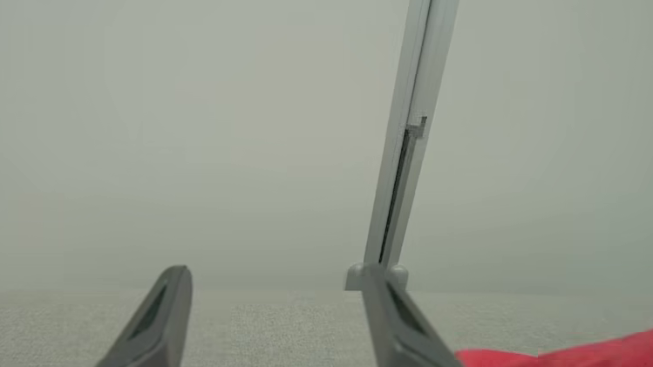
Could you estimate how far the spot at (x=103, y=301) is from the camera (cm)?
37.6
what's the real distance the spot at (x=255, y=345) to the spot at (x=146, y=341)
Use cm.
26.9
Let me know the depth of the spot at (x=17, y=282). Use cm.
67.8
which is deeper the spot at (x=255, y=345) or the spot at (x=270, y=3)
spot at (x=270, y=3)
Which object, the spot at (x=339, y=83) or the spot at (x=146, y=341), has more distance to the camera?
spot at (x=339, y=83)
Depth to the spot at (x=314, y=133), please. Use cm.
69.5
